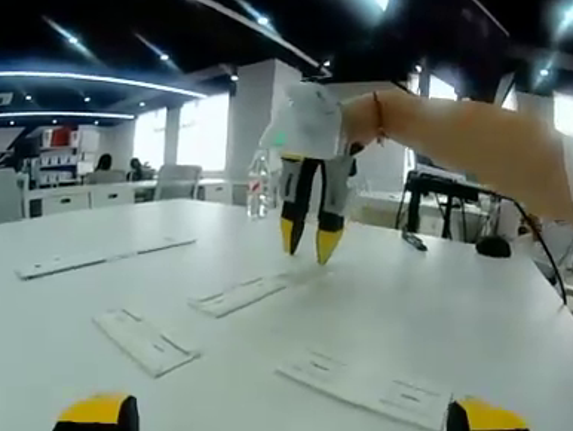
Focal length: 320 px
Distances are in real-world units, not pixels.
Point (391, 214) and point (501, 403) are 210.9 centimetres apart.
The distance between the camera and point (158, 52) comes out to 386.3 centimetres.
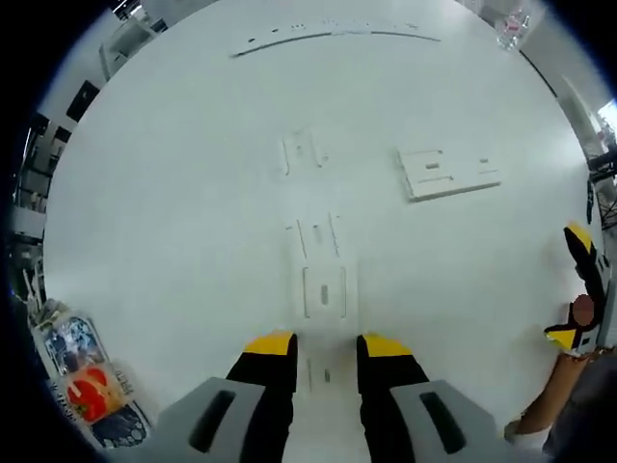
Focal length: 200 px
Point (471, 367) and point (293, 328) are 17.1 centimetres apart.
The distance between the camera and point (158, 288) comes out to 14.6 centimetres.
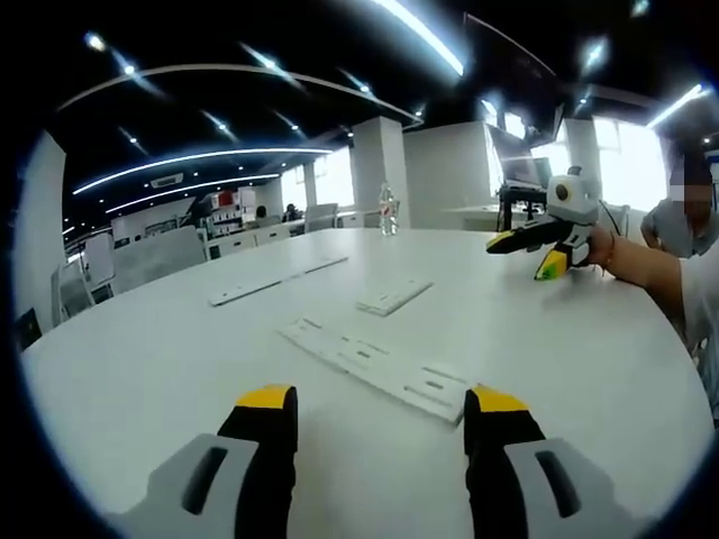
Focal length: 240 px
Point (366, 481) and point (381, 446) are 2.2 centimetres apart.
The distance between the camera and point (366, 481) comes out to 7.9 centimetres.
